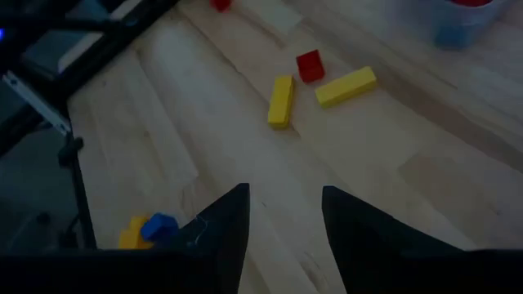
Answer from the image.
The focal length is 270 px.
The small red cube located at (311, 69): how wide?
A) 9.3 cm
B) 5.3 cm
C) 3.0 cm

C) 3.0 cm

The small blue plastic brick located at (160, 228) from the small red cube located at (311, 69), distance?
A) 14.6 cm
B) 27.7 cm

B) 27.7 cm

